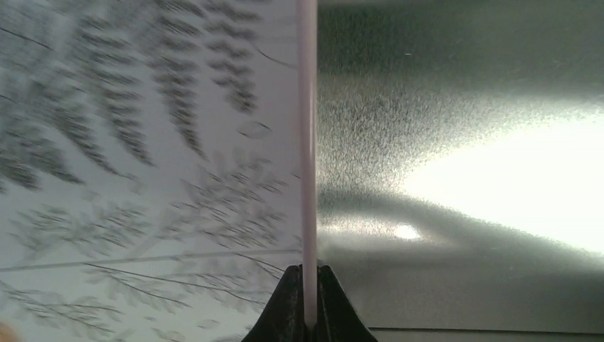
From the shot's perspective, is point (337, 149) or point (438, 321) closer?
point (337, 149)

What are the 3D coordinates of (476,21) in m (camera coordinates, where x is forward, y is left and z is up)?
(0.094, -0.054, 0.046)

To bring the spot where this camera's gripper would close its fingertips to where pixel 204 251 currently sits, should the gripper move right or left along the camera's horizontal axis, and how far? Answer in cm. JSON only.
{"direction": "left", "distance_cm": 4.0}

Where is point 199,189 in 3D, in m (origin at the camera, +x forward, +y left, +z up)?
(0.109, 0.037, -0.007)

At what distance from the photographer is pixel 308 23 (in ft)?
0.302

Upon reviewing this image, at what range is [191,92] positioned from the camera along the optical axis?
0.316 ft

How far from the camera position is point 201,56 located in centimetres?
9.3

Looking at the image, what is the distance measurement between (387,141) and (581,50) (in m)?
0.068

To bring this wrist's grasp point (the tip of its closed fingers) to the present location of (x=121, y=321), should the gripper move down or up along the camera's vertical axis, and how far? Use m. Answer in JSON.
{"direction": "down", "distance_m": 0.030}

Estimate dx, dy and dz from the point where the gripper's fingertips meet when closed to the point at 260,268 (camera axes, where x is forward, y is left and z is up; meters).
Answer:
(0.029, 0.019, -0.005)

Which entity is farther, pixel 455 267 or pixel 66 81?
pixel 455 267

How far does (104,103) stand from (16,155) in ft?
0.116

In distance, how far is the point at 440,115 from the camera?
103 millimetres

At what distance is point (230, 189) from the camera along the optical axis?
11.0 cm

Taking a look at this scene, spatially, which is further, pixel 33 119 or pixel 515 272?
pixel 515 272

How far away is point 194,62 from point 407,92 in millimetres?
67

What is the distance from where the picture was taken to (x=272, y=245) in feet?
0.396

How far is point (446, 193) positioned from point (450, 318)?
0.196 feet

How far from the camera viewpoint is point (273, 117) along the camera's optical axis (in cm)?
10.1

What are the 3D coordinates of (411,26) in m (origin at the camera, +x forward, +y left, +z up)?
(0.094, -0.033, 0.044)

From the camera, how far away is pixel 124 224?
0.112 meters

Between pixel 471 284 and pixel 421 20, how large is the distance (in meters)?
0.102

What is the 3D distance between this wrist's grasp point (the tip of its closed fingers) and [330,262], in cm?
2.7

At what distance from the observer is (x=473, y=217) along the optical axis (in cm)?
11.4

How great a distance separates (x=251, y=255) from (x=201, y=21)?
8.4cm
